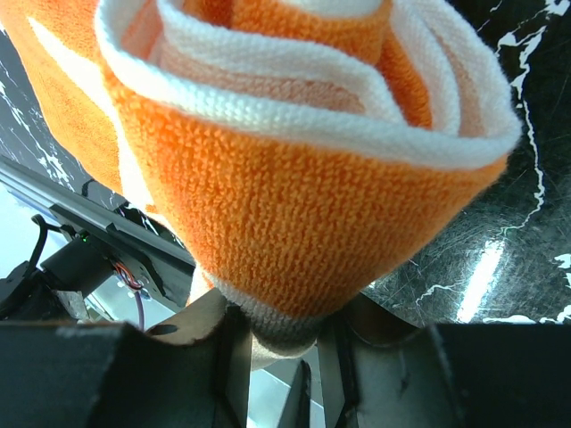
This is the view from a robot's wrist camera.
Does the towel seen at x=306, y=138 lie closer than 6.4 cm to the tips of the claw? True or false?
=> False.
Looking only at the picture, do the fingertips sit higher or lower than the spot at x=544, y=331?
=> Higher.
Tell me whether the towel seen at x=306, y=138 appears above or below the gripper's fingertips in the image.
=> Above.
